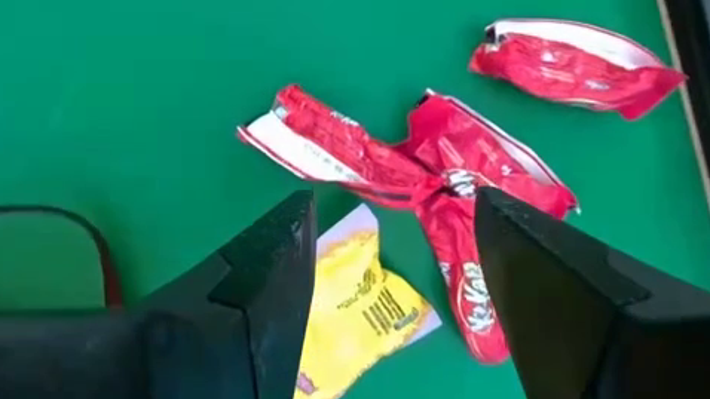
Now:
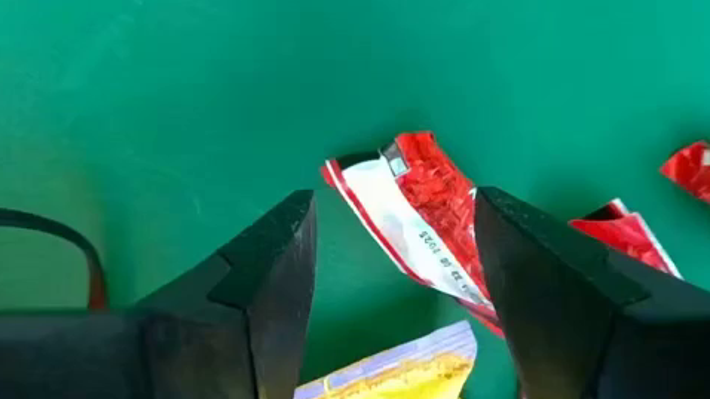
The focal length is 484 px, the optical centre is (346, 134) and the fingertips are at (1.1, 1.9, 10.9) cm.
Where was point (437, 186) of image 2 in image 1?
[308, 116]
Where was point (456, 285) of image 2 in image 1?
[341, 175]
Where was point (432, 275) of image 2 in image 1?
[322, 173]
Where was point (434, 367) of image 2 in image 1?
[351, 241]
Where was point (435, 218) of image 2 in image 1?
[313, 135]
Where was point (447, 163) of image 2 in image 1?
[312, 100]
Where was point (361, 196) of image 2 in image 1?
[264, 140]
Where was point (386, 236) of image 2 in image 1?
[287, 159]
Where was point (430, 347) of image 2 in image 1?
[345, 230]
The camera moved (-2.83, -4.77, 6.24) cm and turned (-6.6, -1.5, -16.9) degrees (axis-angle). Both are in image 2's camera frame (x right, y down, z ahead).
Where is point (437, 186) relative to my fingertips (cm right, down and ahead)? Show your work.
Match in image 1: (308, 116)
Lens distortion: small
Corrected for the turn = (308, 116) rotated by (6.6, 1.5, 16.9) degrees = (335, 52)
Parallax in y = 52 - 186 = -134 px
Pixels from centre = 52 - 134 = -82 px
Depth = (focal length × move down - pixels from centre × move ahead) / parallax = (484 × (-4.77) - (-82) × 6.24) / (-134) = (-2308.68 - (-511.68)) / (-134) = -1797 / (-134) = 13.4 cm
Right of the camera = (x - centre x) × depth / focal length = (437 - 346) × 13.4 / 484 = 2.5 cm
Down from the camera = (y - centre y) × depth / focal length = (186 - 134) × 13.4 / 484 = 1.4 cm
Offset = (right, down, depth) - fingertips = (2.5, 1.4, 13.4) - (1.1, 1.9, 10.9) = (1.4, -0.5, 2.5) cm
Is that point where the fingertips would close? no
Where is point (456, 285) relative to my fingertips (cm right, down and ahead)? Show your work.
Match in image 1: (341, 175)
Lens distortion: small
Corrected for the turn = (341, 175) rotated by (6.6, 1.5, 16.9) degrees = (350, 119)
Parallax in y = 119 - 285 = -166 px
Pixels from centre = 119 - 134 = -15 px
Depth = (focal length × move down - pixels from centre × move ahead) / parallax = (484 × (-4.77) - (-15) × 6.24) / (-166) = (-2308.68 - (-93.6)) / (-166) = -2215.08 / (-166) = 13.3 cm
Right of the camera = (x - centre x) × depth / focal length = (456 - 346) × 13.3 / 484 = 3.0 cm
Down from the camera = (y - centre y) × depth / focal length = (285 - 134) × 13.3 / 484 = 4.1 cm
Offset = (right, down, depth) - fingertips = (3.0, 4.1, 13.3) - (1.1, 1.9, 10.9) = (1.9, 2.2, 2.4) cm
Is that point where the fingertips would close? no
